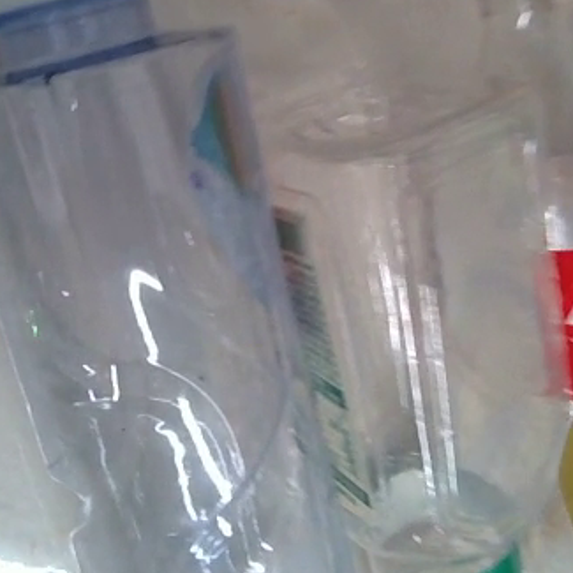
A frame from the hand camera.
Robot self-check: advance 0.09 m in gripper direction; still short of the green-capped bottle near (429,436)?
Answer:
No
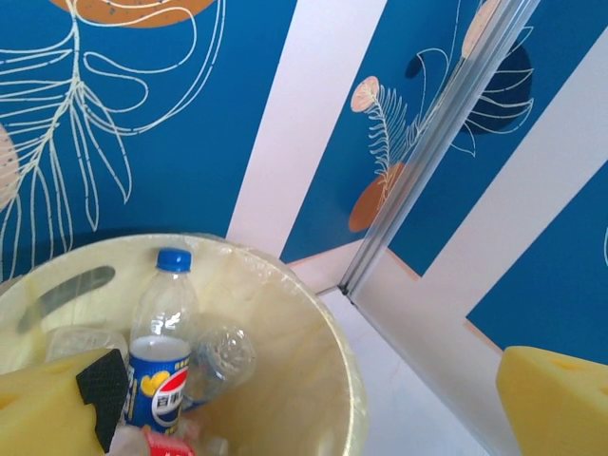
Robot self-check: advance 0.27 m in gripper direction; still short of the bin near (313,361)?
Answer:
No
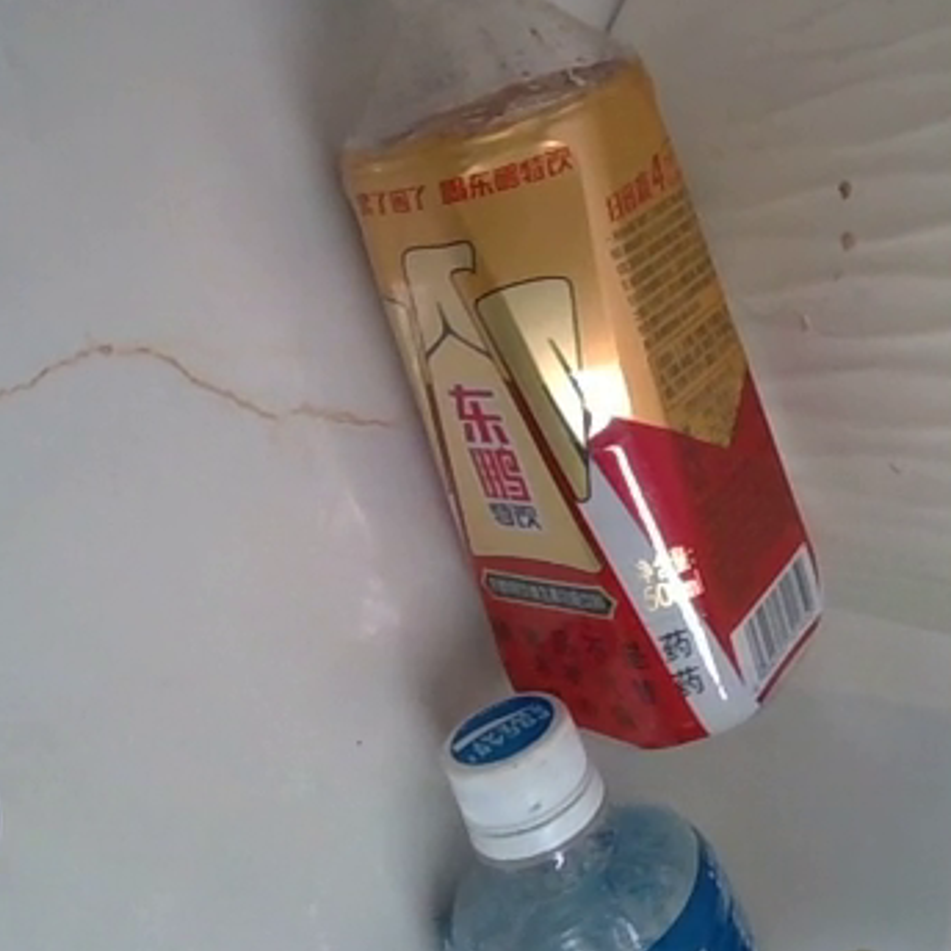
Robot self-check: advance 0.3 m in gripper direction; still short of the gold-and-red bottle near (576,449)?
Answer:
No
